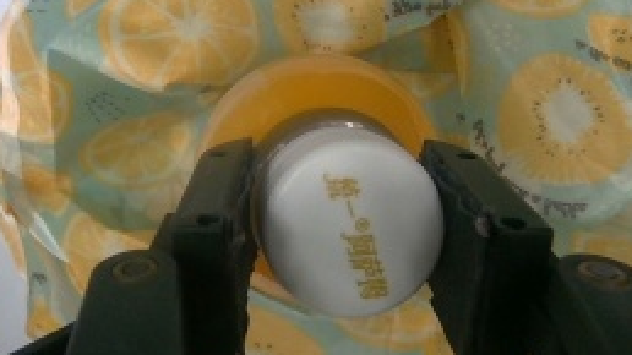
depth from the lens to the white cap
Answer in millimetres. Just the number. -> 87
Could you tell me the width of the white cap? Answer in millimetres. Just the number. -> 30
